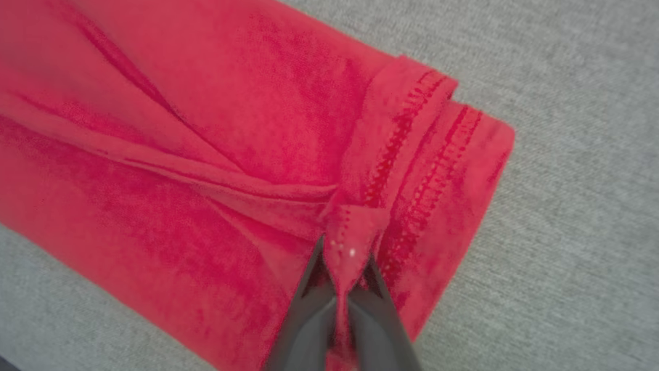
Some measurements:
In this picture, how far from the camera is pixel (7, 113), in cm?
13.8 cm
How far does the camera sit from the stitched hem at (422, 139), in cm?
10.1 cm
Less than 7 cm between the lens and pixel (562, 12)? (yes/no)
No
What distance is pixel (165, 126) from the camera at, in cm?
12.8 cm
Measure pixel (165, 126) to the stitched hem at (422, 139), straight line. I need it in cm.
8.9 cm
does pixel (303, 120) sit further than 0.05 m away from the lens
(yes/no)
Yes
